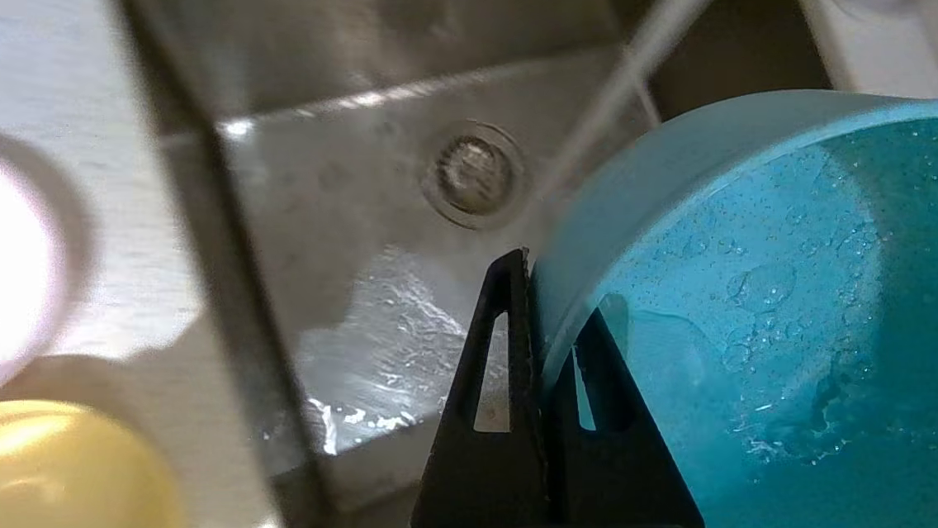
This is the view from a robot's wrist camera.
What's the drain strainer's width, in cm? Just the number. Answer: 10.7
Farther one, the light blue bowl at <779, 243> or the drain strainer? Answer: drain strainer
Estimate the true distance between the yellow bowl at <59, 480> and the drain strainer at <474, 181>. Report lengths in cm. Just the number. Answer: 43.1
